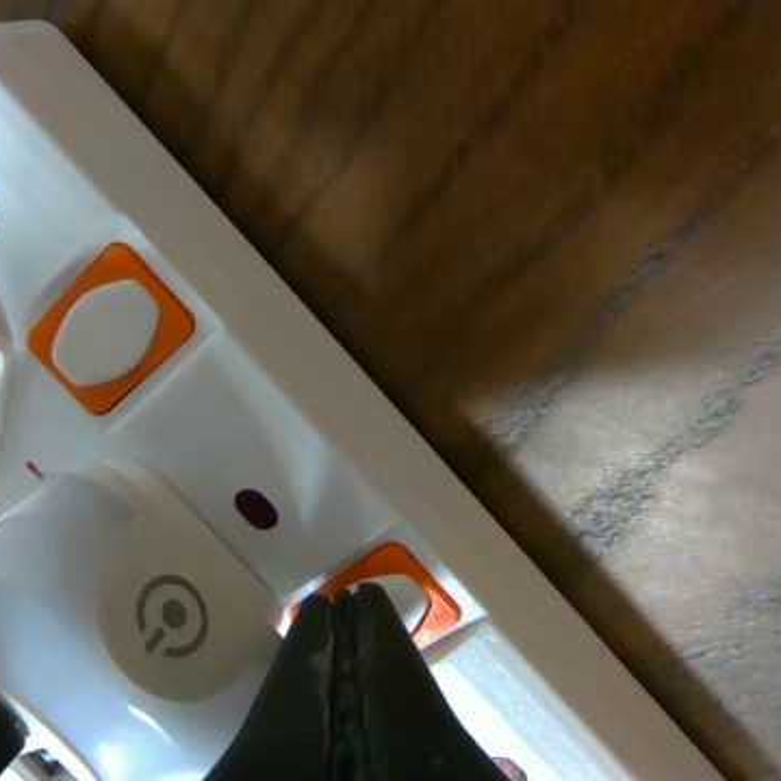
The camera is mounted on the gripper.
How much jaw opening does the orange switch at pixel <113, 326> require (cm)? about 1.5 centimetres
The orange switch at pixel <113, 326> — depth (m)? about 0.095 metres
